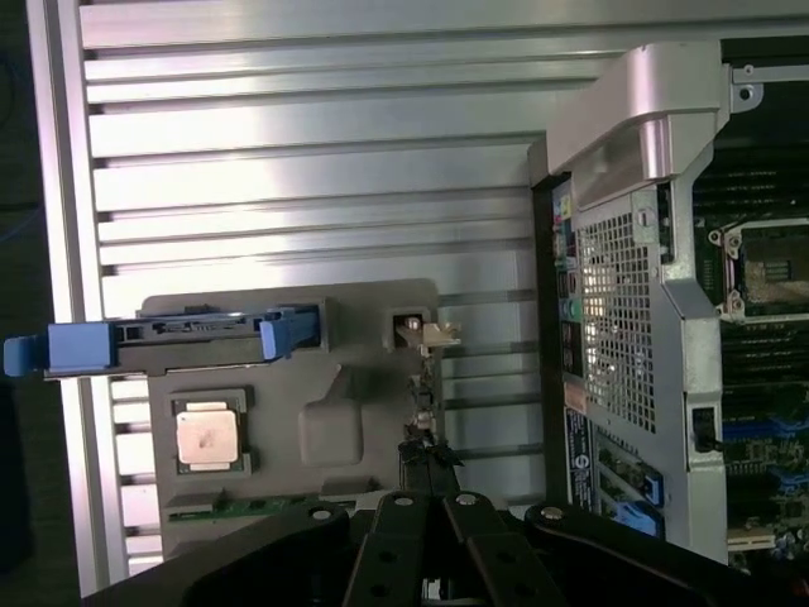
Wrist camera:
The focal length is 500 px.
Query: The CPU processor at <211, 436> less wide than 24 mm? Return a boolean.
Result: false
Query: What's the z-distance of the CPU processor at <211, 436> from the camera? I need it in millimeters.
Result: 355
